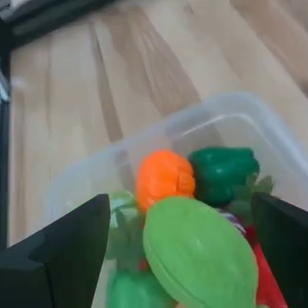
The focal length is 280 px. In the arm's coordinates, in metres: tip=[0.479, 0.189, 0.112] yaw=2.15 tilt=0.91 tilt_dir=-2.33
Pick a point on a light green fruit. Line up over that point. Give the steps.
Light green fruit: pixel (201, 248)
Where the gripper would land: (196, 228)
Gap right in the picture ≈ 0.001 m
Gap up in the picture ≈ -0.011 m
Picture right, in the arm's axes = (cos(yaw), sin(yaw)) = (cos(2.15), sin(2.15)) = (-0.547, 0.837)
Picture up, in the arm's axes = (-sin(yaw), cos(yaw)) = (-0.837, -0.547)
Move = gap right · picture right + gap up · picture up = 0.001 · (-0.547, 0.837) + (-0.011) · (-0.837, -0.547) = (0.009, 0.007) m
New position = tip + move = (0.479, 0.189) + (0.009, 0.007) = (0.488, 0.196) m
Length of the move = √(0.009² + 0.007²) = 0.011 m
Already lined up (within 0.02 m)? 0.011 < 0.02, so yes
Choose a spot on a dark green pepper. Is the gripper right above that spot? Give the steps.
Dark green pepper: pixel (224, 171)
Where the gripper would land: (196, 228)
Gap right in the picture ≈ 0.016 m
Gap up in the picture ≈ 0.049 m
Picture right, in the arm's axes = (cos(yaw), sin(yaw)) = (cos(2.15), sin(2.15)) = (-0.547, 0.837)
Picture up, in the arm's axes = (-sin(yaw), cos(yaw)) = (-0.837, -0.547)
Move = gap right · picture right + gap up · picture up = 0.016 · (-0.547, 0.837) + 0.049 · (-0.837, -0.547) = (-0.050, -0.013) m
New position = tip + move = (0.479, 0.189) + (-0.050, -0.013) = (0.429, 0.176) m
Length of the move = √((-0.050)² + (-0.013)²) = 0.052 m
Lined up (within 0.02 m)? 0.052 ≥ 0.02, so no
